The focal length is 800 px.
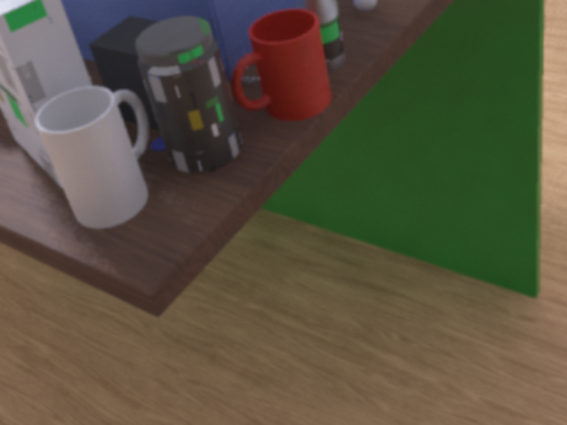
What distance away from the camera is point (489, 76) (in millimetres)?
1353

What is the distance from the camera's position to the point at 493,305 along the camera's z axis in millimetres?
1647

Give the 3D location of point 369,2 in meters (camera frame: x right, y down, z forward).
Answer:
(0.100, -0.245, 0.919)

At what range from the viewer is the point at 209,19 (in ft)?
2.695

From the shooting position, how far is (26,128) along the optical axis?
0.765 metres

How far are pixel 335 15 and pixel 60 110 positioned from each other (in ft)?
0.986

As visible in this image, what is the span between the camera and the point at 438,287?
5.595 feet

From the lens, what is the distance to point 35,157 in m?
0.809

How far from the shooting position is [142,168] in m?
0.775

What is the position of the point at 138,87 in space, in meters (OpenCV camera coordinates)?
(-0.147, -0.126, 0.793)

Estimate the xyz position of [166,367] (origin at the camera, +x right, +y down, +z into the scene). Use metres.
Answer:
(-0.244, 0.320, 1.668)

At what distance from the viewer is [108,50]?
30.81 inches

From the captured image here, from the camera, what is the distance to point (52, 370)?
1714 millimetres
